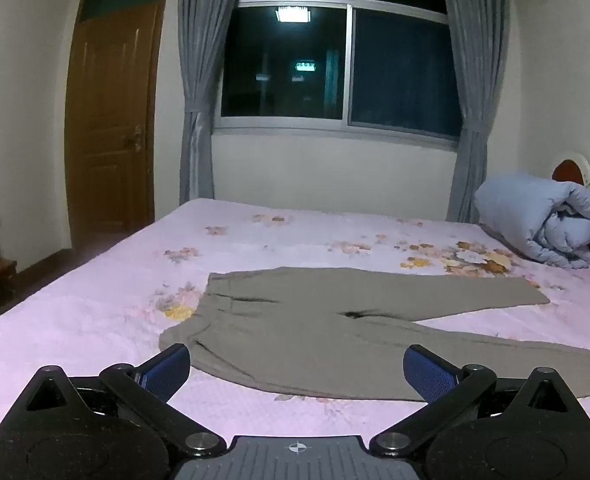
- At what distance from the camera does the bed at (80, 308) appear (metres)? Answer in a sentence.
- The depth of the bed at (80, 308) is 0.543 m.
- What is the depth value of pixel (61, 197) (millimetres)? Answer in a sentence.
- The estimated depth of pixel (61, 197) from the camera is 2045 mm.
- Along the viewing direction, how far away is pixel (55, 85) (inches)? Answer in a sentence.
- Pixel (55, 85) sits 69.1 in from the camera.
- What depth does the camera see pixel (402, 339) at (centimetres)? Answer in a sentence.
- The depth of pixel (402, 339) is 49.8 cm.
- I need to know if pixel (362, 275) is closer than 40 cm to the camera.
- Nope.
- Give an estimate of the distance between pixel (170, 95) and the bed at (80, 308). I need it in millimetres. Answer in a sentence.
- The estimated distance from the bed at (80, 308) to pixel (170, 95) is 1711 mm.
